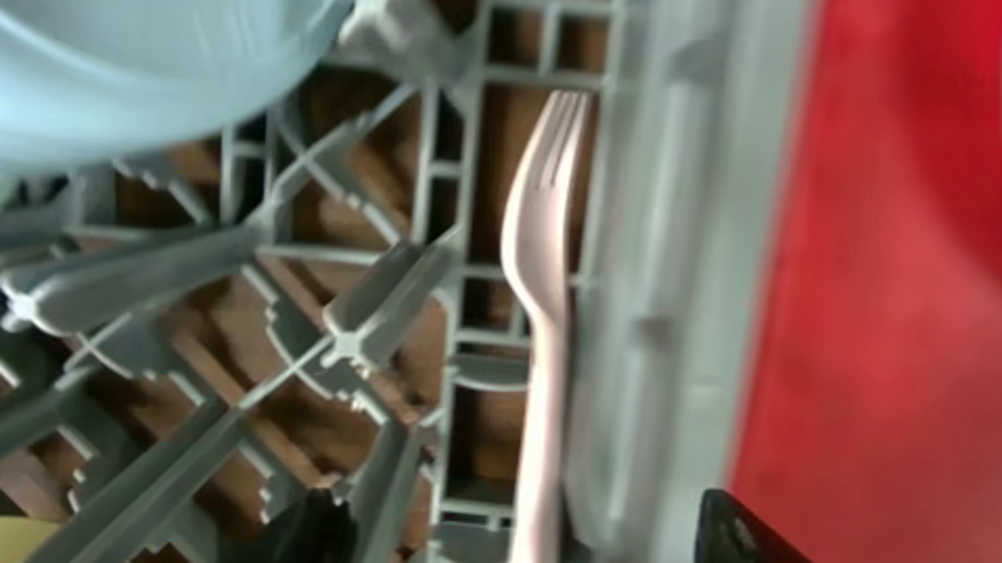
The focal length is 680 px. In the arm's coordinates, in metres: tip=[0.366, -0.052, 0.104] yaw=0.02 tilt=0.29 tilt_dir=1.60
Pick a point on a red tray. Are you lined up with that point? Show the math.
Red tray: pixel (967, 421)
Going straight down, the gripper lands at: (520, 353)
Offset right in the picture ≈ 0.140 m
Offset up in the picture ≈ -0.027 m
Picture right, in the arm's axes = (cos(yaw), sin(yaw)) = (cos(0.02), sin(0.02)) = (1.000, 0.020)
Picture up, in the arm's axes = (-sin(yaw), cos(yaw)) = (-0.020, 1.000)
Move = offset right · picture right + offset up · picture up = 0.140 · (1.000, 0.020) + (-0.027) · (-0.020, 1.000) = (0.141, -0.024) m
Goal = tip + move = (0.366, -0.052) + (0.141, -0.024) = (0.507, -0.076) m
Length of the move = √(0.141² + (-0.024)²) = 0.143 m
Lined up (within 0.02 m)? 0.143 ≥ 0.02, so no
